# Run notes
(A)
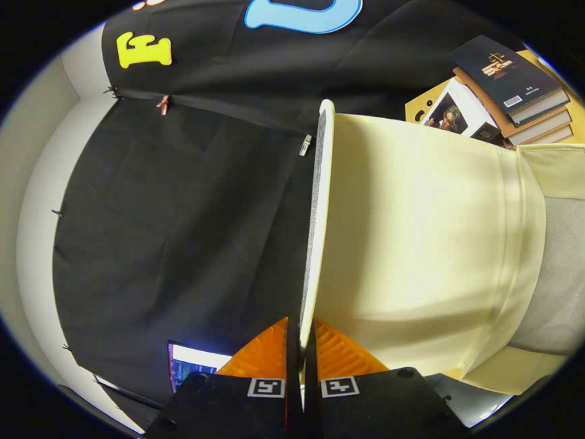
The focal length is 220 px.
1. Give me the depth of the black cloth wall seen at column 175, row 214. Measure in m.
0.723 meters
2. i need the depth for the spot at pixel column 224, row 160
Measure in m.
0.815 meters
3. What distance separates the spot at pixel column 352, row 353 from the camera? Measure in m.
0.086 meters
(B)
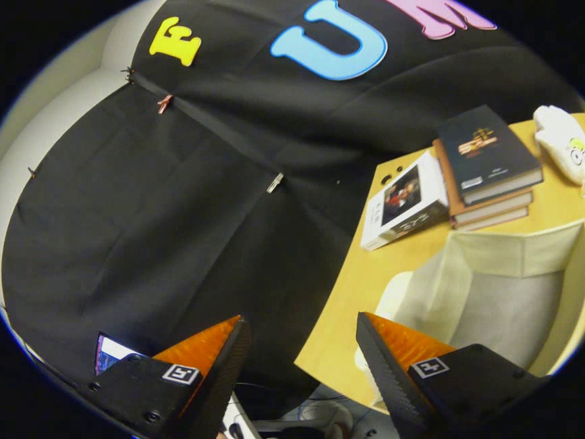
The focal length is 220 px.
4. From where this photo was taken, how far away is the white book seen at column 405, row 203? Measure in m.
0.449 meters
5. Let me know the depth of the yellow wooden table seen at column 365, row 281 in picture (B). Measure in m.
0.520 meters
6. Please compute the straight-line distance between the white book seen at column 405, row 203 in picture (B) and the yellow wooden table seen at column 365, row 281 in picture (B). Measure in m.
0.243 meters
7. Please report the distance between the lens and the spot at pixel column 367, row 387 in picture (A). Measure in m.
0.054 meters
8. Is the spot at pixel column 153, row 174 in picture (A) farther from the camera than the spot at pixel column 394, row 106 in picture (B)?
yep
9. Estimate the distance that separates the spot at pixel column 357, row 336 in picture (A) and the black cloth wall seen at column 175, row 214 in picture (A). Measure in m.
0.759 meters
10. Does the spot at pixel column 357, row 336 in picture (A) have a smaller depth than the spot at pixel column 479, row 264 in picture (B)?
yep
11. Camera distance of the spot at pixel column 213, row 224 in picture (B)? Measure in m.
0.826 meters
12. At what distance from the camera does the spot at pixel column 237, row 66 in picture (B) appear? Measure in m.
0.622 meters
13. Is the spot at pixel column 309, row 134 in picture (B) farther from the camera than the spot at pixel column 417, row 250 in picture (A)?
yep
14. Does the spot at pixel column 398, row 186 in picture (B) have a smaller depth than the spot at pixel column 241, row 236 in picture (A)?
yep
